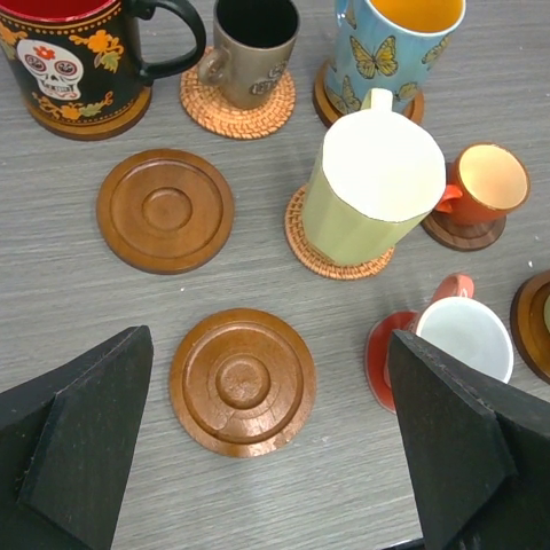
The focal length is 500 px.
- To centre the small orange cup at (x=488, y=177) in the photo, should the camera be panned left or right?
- right
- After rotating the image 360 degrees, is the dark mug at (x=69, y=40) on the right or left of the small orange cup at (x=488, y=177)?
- left
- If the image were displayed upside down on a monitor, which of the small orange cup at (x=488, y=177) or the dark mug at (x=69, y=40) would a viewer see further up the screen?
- the small orange cup
